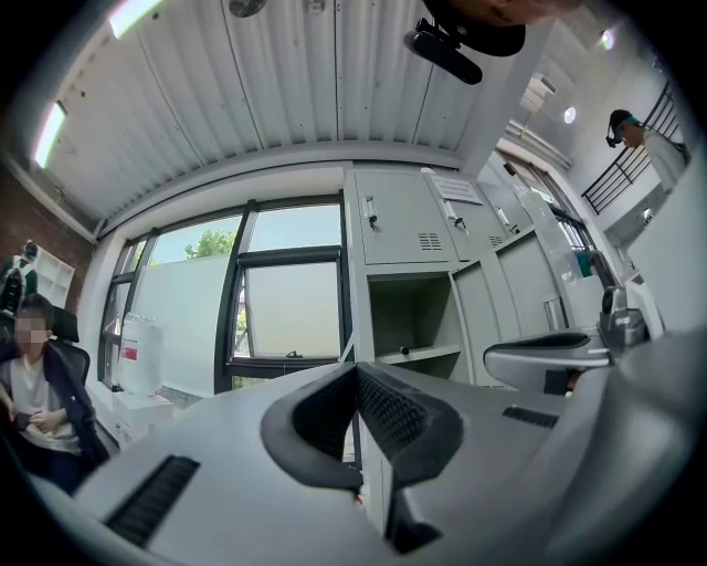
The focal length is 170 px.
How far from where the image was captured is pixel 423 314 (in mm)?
655

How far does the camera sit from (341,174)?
132.1 centimetres

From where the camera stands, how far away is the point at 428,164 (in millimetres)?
1356

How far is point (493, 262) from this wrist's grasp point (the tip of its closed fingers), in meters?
0.395

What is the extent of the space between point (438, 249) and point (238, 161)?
71.05 inches

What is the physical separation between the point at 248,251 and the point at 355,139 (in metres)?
1.418

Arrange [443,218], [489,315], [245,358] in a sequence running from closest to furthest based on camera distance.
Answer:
[489,315], [443,218], [245,358]

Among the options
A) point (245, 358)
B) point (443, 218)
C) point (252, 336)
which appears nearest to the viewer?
point (443, 218)

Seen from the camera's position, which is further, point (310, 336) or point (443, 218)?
point (310, 336)

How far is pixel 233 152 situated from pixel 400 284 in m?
1.930

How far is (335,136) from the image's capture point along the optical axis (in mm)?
1231

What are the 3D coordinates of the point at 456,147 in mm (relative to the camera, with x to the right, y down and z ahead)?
(1064, -1390, 1288)

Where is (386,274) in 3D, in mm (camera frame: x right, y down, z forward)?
(84, -17, 434)

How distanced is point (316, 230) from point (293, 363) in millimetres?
1088

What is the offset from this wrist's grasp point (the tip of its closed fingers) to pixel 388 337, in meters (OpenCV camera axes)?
(0.152, 0.213, 0.640)

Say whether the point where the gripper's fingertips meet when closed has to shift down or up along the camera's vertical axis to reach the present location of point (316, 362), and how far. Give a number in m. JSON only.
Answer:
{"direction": "down", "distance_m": 0.460}

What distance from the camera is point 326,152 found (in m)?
1.208

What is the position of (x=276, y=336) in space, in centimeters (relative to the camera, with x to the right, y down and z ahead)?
(-59.3, 42.6, 117.4)

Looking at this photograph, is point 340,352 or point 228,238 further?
point 228,238

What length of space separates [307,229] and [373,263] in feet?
3.880

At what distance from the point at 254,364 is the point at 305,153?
168.2 cm

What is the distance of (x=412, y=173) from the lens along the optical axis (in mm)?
604

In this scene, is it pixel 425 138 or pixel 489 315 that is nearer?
pixel 489 315

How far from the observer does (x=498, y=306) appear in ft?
1.021

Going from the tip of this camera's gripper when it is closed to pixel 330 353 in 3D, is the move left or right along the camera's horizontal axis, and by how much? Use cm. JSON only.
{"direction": "left", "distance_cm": 17.9}

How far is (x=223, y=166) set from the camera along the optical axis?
45.07 inches

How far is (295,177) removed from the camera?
129.5cm
